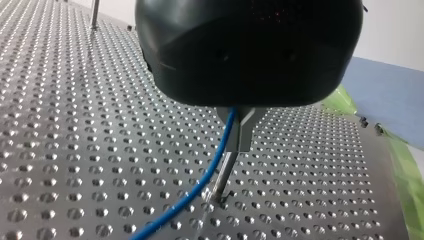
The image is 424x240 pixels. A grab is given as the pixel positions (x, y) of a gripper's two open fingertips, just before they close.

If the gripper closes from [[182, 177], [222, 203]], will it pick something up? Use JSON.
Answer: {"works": true}

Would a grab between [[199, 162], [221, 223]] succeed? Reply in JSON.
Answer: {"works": true}

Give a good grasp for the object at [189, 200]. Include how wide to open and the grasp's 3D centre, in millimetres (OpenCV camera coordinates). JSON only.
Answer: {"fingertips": [[179, 181], [209, 207]], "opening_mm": 30, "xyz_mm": [-14, 44, 208]}

